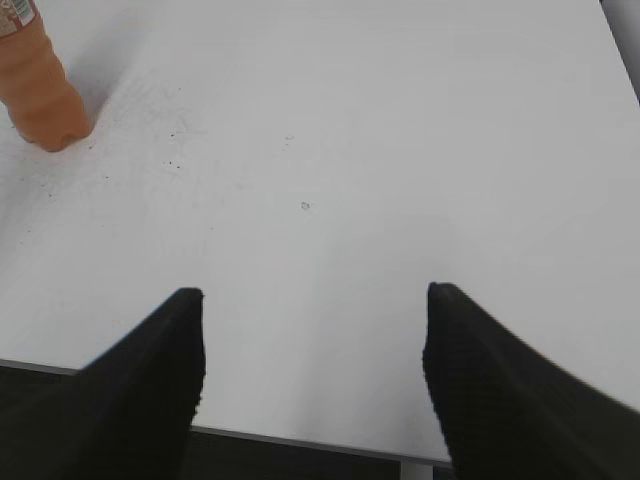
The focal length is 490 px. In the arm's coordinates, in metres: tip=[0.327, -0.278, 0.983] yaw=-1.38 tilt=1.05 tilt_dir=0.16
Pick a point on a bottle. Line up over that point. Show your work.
Bottle: at (45, 107)
Going straight down, the gripper lands at: (298, 475)
Error right in the image ≈ -0.217 m
Error up in the image ≈ 0.281 m
Image right, in the arm's axes = (cos(yaw), sin(yaw)) = (cos(-1.38), sin(-1.38)) = (0.190, -0.982)
Image up, in the arm's axes = (-sin(yaw), cos(yaw)) = (0.982, 0.190)
Move = error right × image right + error up × image up = -0.217 × (0.190, -0.982) + 0.281 × (0.982, 0.190) = (0.235, 0.266) m
New position = tip + move = (0.327, -0.278) + (0.235, 0.266) = (0.562, -0.012) m
Length of the move = √(0.235² + 0.266²) = 0.355 m
Lined up already (within 0.02 m)? 0.355 ≥ 0.02, so no
